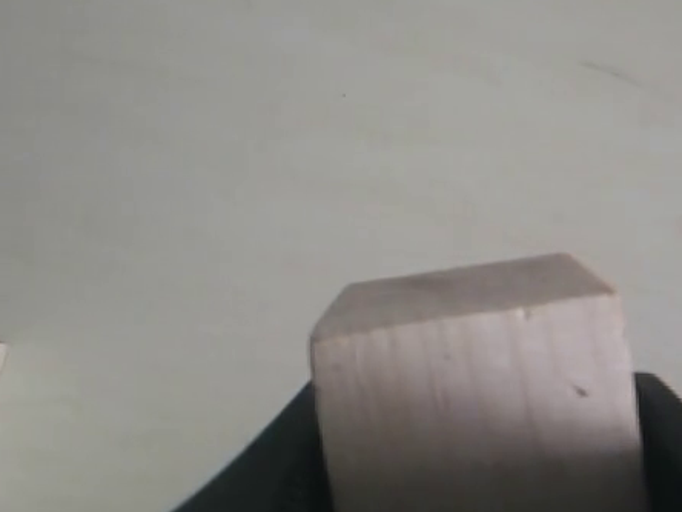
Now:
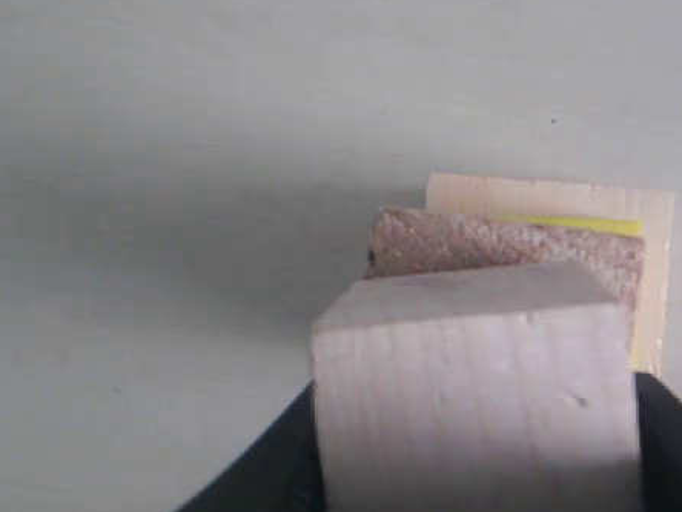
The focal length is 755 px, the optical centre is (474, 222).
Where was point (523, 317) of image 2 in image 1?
moved
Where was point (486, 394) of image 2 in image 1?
moved
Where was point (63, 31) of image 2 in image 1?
out of view
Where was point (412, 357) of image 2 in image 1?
moved
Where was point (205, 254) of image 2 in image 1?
out of view
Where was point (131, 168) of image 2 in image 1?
out of view
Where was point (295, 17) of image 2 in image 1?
out of view
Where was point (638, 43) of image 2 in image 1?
[31, 200]
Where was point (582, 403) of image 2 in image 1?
moved
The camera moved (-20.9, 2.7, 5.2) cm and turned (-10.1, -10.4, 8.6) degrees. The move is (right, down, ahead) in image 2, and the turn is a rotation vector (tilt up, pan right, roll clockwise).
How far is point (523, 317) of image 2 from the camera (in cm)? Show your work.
Match in image 1: it moved, so can't triangulate
Estimated depth ≈ 8.9 cm
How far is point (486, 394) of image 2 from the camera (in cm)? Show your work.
Match in image 1: it moved, so can't triangulate
Estimated depth ≈ 8.9 cm
